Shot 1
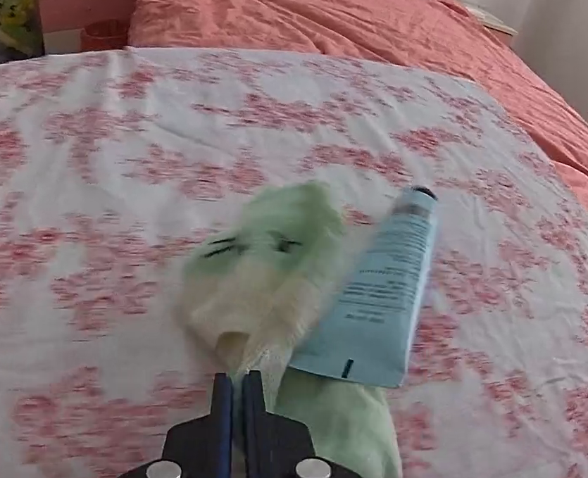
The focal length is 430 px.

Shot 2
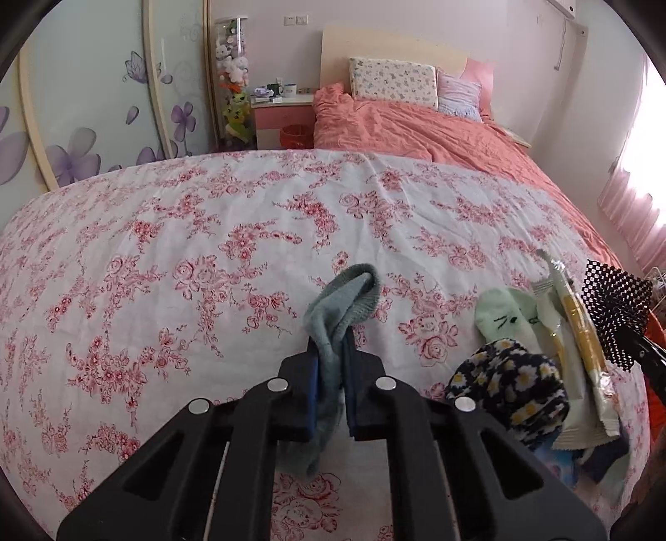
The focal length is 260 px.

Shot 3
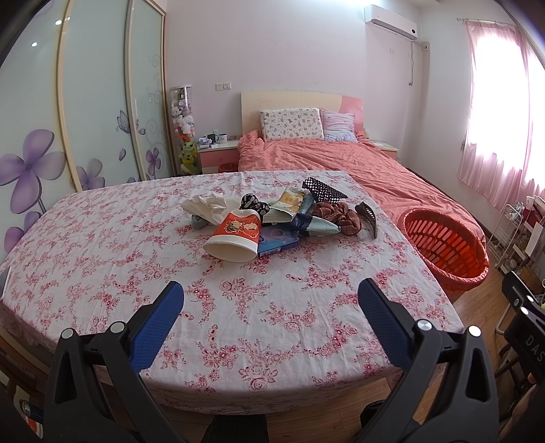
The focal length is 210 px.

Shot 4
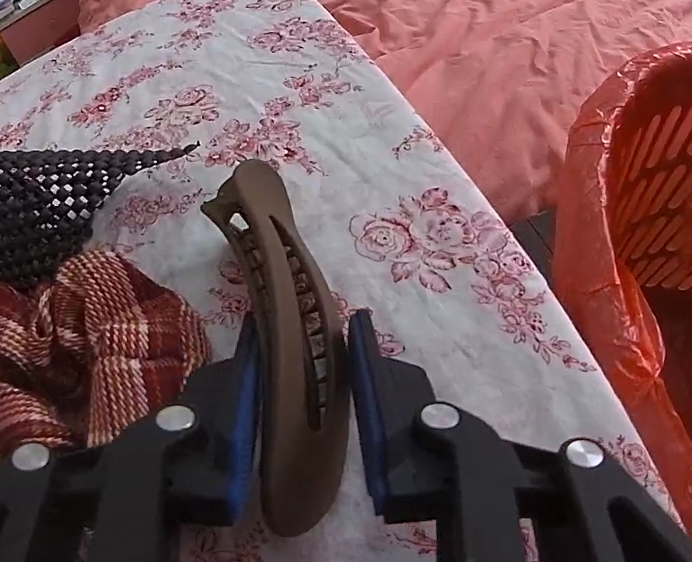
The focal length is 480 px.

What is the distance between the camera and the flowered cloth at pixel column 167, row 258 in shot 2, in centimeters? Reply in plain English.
From the lens, the flowered cloth at pixel column 167, row 258 in shot 2 is about 16.2 centimetres away.
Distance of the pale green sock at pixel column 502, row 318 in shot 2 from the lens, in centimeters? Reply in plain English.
The depth at the pale green sock at pixel column 502, row 318 in shot 2 is 13.1 centimetres.
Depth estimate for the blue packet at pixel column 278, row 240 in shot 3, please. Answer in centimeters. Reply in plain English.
From where the picture was taken, the blue packet at pixel column 278, row 240 in shot 3 is about 32.7 centimetres away.
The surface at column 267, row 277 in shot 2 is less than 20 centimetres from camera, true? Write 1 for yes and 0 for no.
1
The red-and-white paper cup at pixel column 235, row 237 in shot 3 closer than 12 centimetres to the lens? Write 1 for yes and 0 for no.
0
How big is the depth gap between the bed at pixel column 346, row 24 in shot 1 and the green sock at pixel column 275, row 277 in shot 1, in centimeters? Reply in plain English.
From the viewpoint, the bed at pixel column 346, row 24 in shot 1 is farther than the green sock at pixel column 275, row 277 in shot 1 by approximately 110.8 centimetres.
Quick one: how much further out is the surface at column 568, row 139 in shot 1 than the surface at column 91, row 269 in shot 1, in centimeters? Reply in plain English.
Taking the surface at column 91, row 269 in shot 1 as the reference, the surface at column 568, row 139 in shot 1 is farther away by 88.8 centimetres.
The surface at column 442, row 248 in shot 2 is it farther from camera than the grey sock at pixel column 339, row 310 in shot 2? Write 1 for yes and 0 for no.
1
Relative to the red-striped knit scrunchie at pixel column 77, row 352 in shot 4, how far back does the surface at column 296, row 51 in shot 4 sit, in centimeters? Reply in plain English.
The distance from the camera to the surface at column 296, row 51 in shot 4 exceeds that to the red-striped knit scrunchie at pixel column 77, row 352 in shot 4 by 9.6 centimetres.
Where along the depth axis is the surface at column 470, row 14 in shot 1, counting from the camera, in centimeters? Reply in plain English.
Seen from the camera, the surface at column 470, row 14 in shot 1 lies at a depth of 179.0 centimetres.
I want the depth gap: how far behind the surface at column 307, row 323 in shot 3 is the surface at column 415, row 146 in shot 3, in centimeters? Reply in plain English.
The offset in depth of the surface at column 415, row 146 in shot 3 relative to the surface at column 307, row 323 in shot 3 is 237.0 centimetres.
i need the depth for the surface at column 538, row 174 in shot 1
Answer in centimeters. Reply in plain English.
The distance between the camera and the surface at column 538, row 174 in shot 1 comes out to 28.7 centimetres.
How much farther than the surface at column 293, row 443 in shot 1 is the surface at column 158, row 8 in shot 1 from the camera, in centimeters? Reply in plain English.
The surface at column 158, row 8 in shot 1 is farther from the camera than the surface at column 293, row 443 in shot 1 by 106.2 centimetres.
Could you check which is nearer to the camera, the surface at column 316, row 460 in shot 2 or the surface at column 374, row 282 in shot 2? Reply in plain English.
Of the two, the surface at column 316, row 460 in shot 2 and the surface at column 374, row 282 in shot 2, the one nearest the camera is the surface at column 316, row 460 in shot 2.
